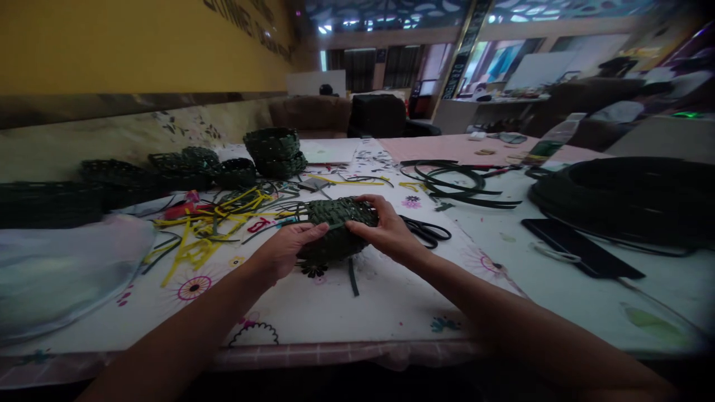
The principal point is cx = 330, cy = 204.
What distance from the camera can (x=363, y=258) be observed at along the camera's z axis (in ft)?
1.139

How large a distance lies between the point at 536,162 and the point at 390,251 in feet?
2.863

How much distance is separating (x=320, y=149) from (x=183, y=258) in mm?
809

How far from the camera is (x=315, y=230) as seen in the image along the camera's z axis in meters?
0.244

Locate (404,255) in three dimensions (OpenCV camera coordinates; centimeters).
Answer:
(9.3, 8.5, 22.0)

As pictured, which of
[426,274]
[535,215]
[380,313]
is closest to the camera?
[426,274]

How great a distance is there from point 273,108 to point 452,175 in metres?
1.501

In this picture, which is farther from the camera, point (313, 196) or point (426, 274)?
point (313, 196)

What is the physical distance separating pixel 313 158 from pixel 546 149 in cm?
86.2

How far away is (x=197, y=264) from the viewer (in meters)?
0.358

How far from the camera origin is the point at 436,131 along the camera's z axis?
4.895 feet

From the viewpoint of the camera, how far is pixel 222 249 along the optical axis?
385mm

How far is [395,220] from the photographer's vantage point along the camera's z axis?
0.246 m

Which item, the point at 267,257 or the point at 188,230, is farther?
the point at 188,230

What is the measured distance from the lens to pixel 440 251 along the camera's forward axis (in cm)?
34.5

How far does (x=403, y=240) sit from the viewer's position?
22.4 cm

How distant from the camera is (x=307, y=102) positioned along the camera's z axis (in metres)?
1.441

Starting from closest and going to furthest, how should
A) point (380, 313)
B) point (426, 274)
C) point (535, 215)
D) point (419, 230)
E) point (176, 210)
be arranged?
point (426, 274) → point (380, 313) → point (419, 230) → point (535, 215) → point (176, 210)

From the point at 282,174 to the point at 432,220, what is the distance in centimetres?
51.9

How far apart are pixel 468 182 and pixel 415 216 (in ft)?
1.071

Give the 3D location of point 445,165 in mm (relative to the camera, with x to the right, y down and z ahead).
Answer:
(474, -214, 713)

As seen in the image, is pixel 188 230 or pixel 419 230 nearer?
pixel 419 230

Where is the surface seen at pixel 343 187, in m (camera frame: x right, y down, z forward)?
(0.044, -0.078, 0.592)
